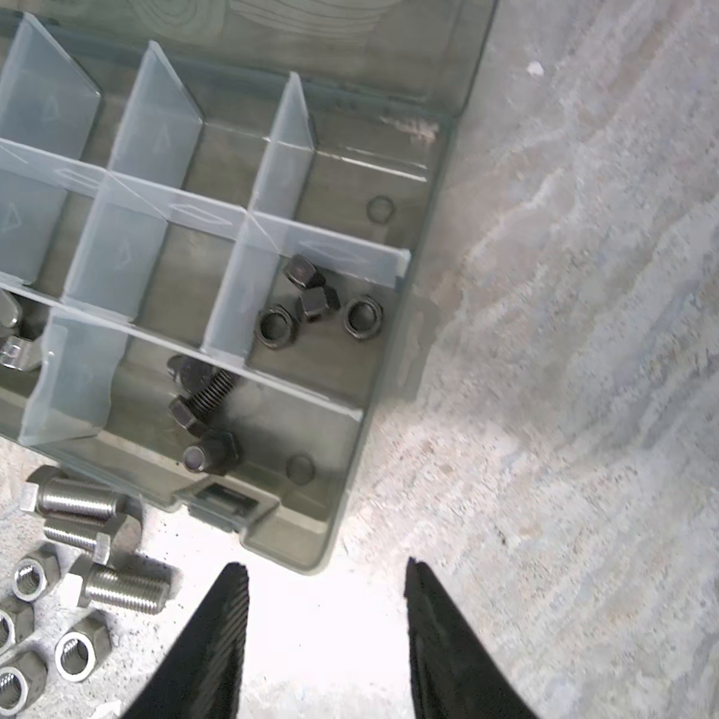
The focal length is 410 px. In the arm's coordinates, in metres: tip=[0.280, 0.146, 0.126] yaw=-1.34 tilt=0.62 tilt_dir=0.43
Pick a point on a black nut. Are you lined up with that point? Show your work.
Black nut: pixel (277, 328)
Spot straight below the gripper: (342, 509)
Gap right in the image ~ -0.038 m
Gap up in the image ~ 0.081 m
Image right, in the arm's axes = (cos(yaw), sin(yaw)) = (cos(-1.34), sin(-1.34)) = (0.229, -0.973)
Image up, in the arm's axes = (-sin(yaw), cos(yaw)) = (0.973, 0.229)
Move = gap right * image right + gap up * image up = -0.038 * (0.229, -0.973) + 0.081 * (0.973, 0.229) = (0.070, 0.056) m
Goal = tip + move = (0.280, 0.146) + (0.070, 0.056) = (0.350, 0.202) m
Length of the move = sqrt(0.070**2 + 0.056**2) = 0.090 m
Lined up (within 0.02 m)? 0.090 >= 0.02, so no
